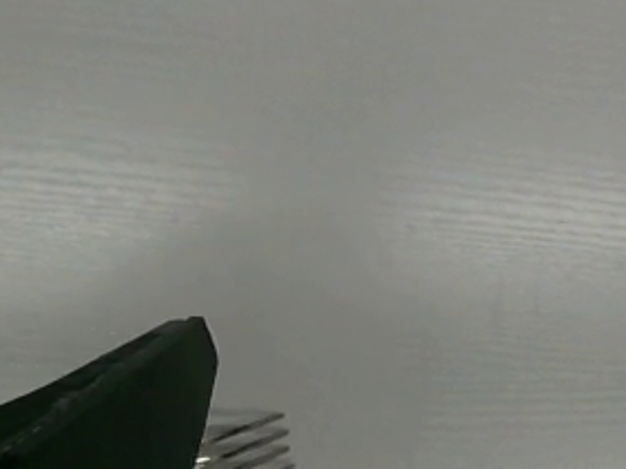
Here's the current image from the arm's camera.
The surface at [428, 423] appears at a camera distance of 33.1 centimeters.
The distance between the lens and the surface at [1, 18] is 31.3 centimeters.
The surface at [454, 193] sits 33.4 centimeters from the camera.
